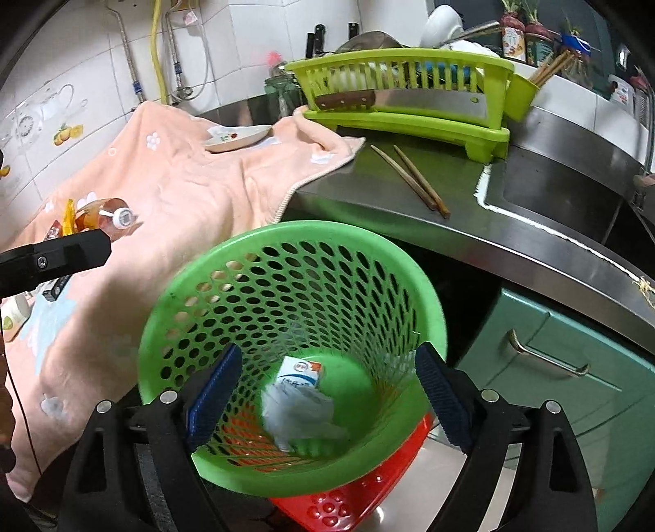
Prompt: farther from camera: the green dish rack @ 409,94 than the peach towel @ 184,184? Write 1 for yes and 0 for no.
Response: 0

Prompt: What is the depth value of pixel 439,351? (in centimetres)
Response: around 15.5 cm

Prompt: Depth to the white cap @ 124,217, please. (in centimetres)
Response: around 25.9 cm

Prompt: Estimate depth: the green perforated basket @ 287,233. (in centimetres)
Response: around 29.0 cm

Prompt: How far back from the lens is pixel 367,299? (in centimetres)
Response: around 29.7 cm

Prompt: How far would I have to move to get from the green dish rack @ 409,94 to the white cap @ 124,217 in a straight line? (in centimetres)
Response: around 45.1 cm

